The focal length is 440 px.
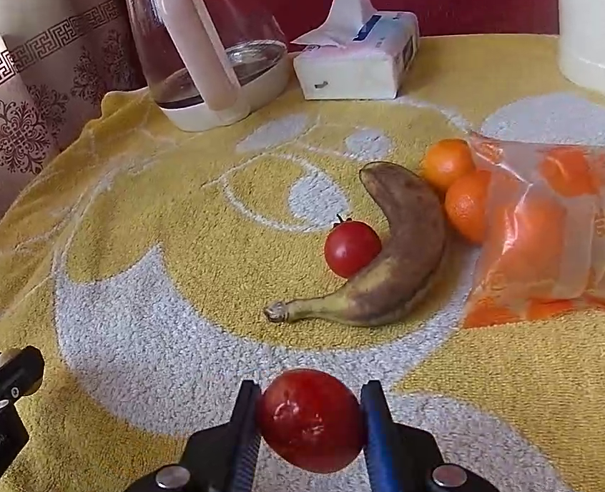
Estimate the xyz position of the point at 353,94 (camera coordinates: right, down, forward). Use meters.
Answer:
(0.046, -0.138, 0.381)

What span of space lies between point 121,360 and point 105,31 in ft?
2.90

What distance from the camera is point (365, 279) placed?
197 mm

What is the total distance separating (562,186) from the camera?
0.491 feet

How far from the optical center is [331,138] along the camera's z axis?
328 mm

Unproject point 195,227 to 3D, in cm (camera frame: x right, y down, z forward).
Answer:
(-7.4, -1.4, 30.0)

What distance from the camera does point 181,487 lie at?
0.235 feet

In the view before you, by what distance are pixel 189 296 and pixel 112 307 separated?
0.06 metres

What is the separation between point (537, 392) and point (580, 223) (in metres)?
0.07

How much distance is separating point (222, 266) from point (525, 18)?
2.300ft

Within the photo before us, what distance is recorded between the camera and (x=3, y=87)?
0.56 metres

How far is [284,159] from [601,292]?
0.744 ft

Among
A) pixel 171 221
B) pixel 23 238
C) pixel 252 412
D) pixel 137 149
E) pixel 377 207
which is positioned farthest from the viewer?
pixel 137 149

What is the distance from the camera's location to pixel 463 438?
0.15 metres

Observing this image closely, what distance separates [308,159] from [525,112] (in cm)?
17.4

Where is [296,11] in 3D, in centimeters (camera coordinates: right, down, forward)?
(-1.3, -45.8, 77.1)

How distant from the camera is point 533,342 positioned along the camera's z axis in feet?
0.56

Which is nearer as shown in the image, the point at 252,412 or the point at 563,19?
the point at 252,412

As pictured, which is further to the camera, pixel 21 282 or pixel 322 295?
pixel 21 282

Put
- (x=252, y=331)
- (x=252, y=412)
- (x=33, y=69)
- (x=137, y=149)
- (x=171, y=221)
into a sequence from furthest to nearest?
(x=33, y=69)
(x=137, y=149)
(x=171, y=221)
(x=252, y=331)
(x=252, y=412)

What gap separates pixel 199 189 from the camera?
1.062 ft

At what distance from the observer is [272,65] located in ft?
1.35

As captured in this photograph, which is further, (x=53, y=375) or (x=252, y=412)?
(x=53, y=375)
